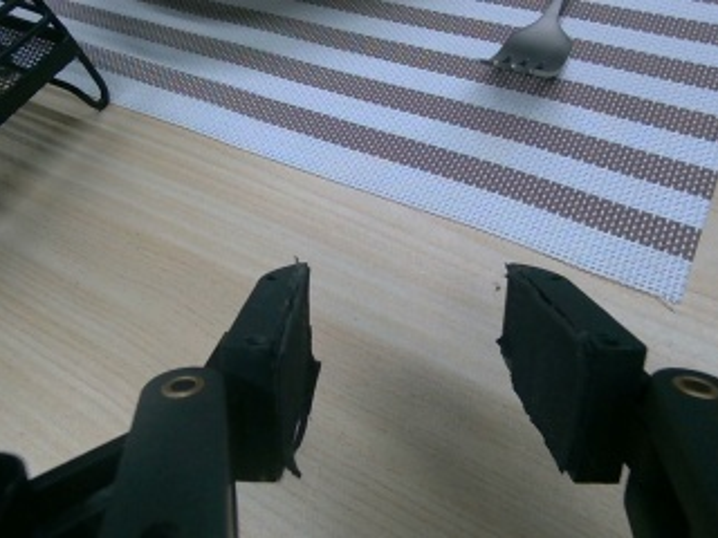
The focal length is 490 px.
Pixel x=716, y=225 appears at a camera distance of 137mm.
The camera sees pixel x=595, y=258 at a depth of 138mm.
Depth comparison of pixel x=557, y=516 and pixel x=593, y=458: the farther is pixel x=557, y=516.
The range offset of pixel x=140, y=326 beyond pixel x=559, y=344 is 75mm.
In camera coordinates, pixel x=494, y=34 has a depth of 189mm.
